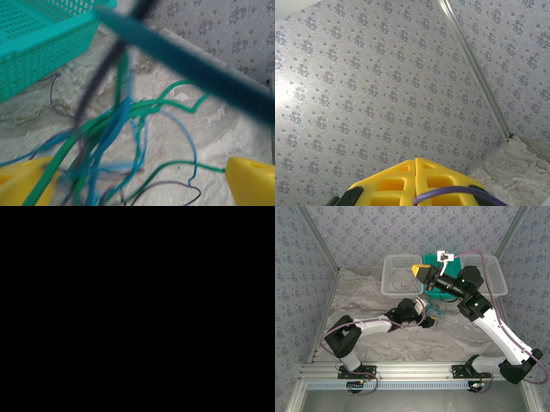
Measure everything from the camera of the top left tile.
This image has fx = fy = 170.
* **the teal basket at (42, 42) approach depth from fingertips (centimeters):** 11.9
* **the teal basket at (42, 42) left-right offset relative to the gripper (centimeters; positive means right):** -10.6
